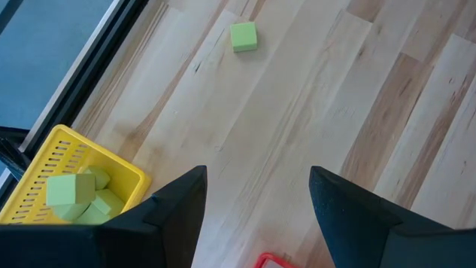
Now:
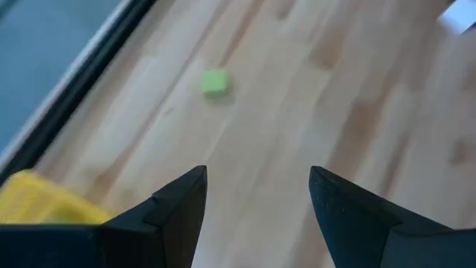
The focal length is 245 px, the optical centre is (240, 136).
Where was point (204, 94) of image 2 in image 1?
[234, 49]
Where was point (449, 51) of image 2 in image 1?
out of view
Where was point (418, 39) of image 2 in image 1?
out of view
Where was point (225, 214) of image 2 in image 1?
[255, 173]
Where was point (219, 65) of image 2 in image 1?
[250, 17]
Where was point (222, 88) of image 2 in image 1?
[252, 43]
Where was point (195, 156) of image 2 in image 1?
[223, 117]
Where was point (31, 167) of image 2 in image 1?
[68, 124]
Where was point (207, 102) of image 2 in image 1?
[237, 57]
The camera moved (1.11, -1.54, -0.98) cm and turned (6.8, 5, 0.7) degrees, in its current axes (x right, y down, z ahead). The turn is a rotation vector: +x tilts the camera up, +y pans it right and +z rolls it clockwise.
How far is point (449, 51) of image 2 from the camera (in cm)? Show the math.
Same point in image 1: out of view, so can't triangulate
Estimated depth ≈ 35.9 cm
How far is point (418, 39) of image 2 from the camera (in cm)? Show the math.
Same point in image 1: out of view, so can't triangulate
Estimated depth ≈ 36.3 cm
